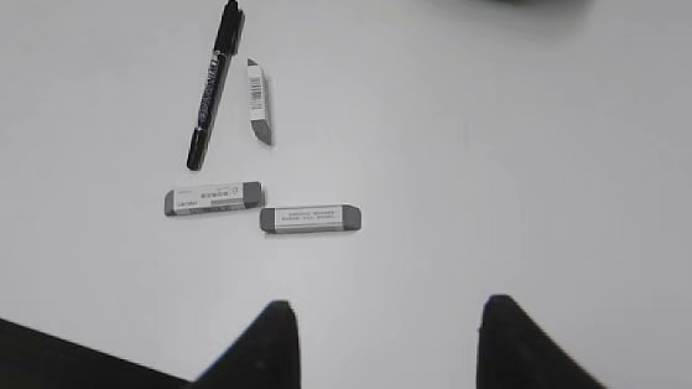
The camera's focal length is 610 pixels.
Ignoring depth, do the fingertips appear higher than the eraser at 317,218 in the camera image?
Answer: No.
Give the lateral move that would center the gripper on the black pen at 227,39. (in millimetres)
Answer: Roughly 114 mm to the left.
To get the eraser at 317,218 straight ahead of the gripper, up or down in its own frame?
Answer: Move down.
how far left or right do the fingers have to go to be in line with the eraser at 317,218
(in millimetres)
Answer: I'd say 44 mm to the left.
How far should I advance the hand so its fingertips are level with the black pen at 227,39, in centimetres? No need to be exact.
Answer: I'd say 36 cm.
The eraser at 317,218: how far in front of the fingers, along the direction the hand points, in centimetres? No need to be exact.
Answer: It's 26 cm.
